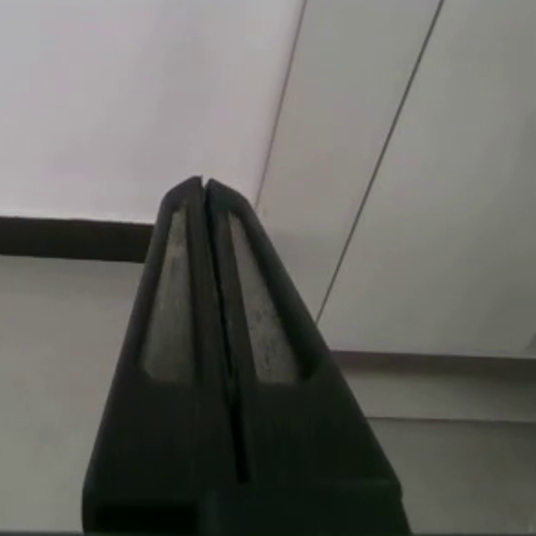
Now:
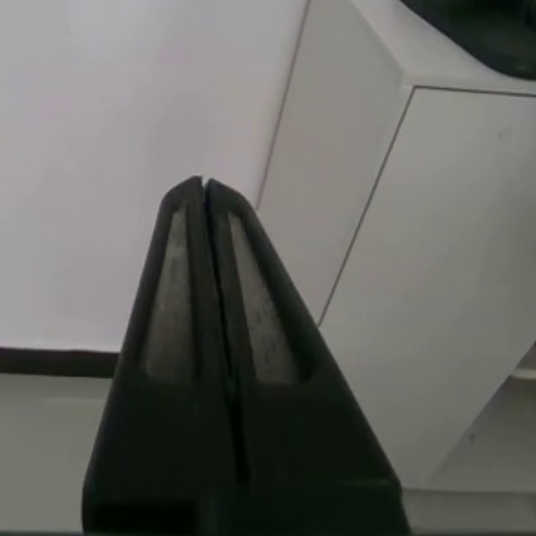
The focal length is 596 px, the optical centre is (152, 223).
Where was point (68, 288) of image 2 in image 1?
[66, 125]
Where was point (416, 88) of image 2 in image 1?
out of view
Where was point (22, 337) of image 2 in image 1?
[10, 201]
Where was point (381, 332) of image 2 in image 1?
[514, 47]
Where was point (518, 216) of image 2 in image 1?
out of view
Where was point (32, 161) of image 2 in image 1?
out of view
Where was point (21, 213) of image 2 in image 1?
[6, 7]
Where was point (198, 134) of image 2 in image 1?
out of view
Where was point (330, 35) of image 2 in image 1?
out of view
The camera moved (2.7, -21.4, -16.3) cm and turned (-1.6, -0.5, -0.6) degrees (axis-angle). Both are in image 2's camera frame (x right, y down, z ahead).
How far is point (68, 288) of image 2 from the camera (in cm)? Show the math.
Same point in image 1: (66, 125)
Lens distortion: small
Corrected for the turn = (66, 125) rotated by (1.6, 0.5, 0.6) degrees = (72, 107)
Parallax in y = 107 - 288 = -181 px
Pixels from centre = 107 - 223 = -116 px
Depth = (focal length * move down - pixels from centre * move ahead) / parallax = (596 * (-21.4) - (-116) * (-16.3)) / (-181) = (-12754.4 - 1890.8) / (-181) = -14645.2 / (-181) = 80.9 cm
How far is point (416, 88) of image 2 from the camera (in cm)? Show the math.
Same point in image 1: out of view, so can't triangulate
Depth by eye: about 37.0 cm
